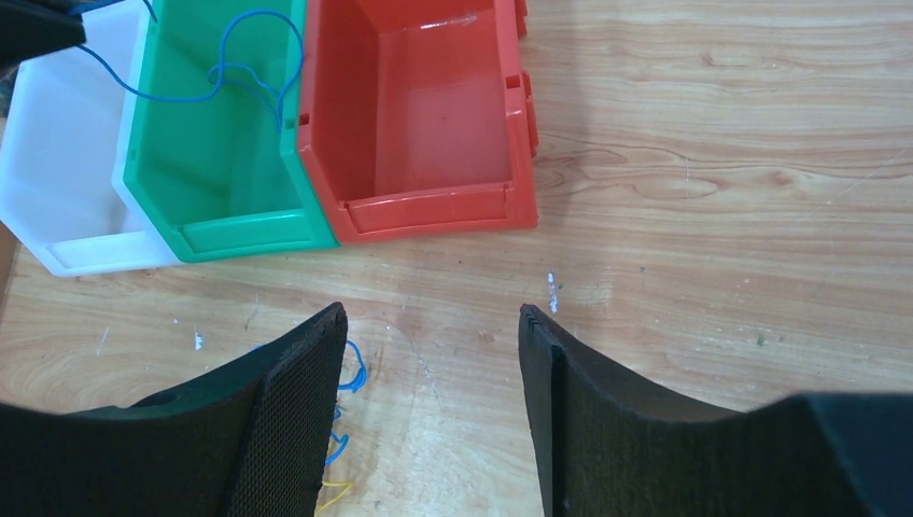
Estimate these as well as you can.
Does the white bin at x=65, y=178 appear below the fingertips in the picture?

no

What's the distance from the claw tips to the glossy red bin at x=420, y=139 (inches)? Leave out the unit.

7.6

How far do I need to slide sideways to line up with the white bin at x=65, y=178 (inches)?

left: 11.4

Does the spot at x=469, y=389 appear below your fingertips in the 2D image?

yes

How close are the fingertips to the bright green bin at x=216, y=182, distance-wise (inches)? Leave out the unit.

10.3

